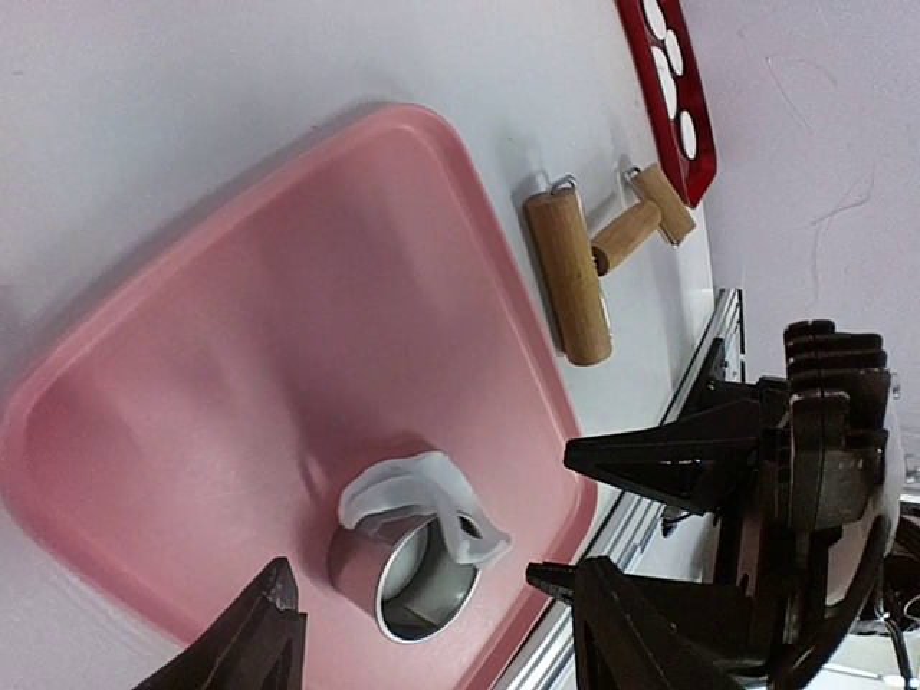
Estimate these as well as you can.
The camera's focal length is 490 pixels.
1. What direction, left or right, puts the gripper in line with the handle at (630, 229)? Reply in plain English.
For the handle at (630, 229), it's right.
2. Quick check: fingertips to the handle at (630, 229), along the approach axis, how far? (in centimeters) Reply in plain English.
24.7cm.
3. Q: lateral offset of the wooden roller at (554, 214) from the end effector's fingertips. (in centimeters) Reply in plain English.
Maybe 5.6cm to the right.
4. How much does the wrist need to advance for the fingertips to be even with the wooden roller at (554, 214)? (in centimeters) Reply in plain English.
Approximately 19.3cm.
